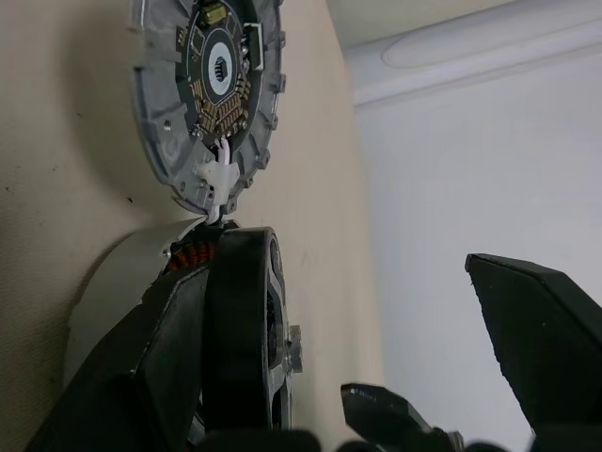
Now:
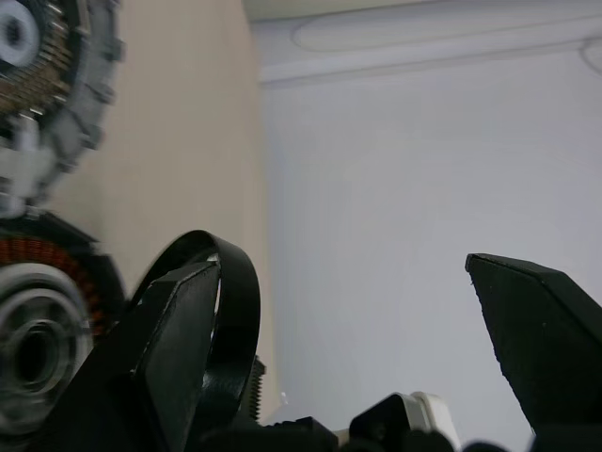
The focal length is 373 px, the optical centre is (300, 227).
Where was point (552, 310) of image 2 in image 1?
on the gripper
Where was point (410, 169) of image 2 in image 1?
[522, 180]
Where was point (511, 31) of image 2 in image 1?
out of view
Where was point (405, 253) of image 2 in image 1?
hidden
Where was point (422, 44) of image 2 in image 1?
[527, 45]
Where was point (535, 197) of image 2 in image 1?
out of view
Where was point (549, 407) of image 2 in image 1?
on the gripper
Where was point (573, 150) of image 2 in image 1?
out of view
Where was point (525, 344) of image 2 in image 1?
on the gripper
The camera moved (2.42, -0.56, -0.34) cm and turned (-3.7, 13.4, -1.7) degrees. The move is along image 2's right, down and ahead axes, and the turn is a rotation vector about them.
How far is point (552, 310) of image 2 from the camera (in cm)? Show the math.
Same point in image 1: it moves with the camera, so can't triangulate
Depth: about 7.0 cm
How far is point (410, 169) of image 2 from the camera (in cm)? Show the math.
Same point in image 1: (522, 180)
Lens distortion: small
Without the rotation = (522, 180) rotated by (3.7, -13.4, 1.7) degrees = (419, 166)
Parallax in x = 419 - 410 = 9 px, too small to triangulate
Depth: about 87.1 cm
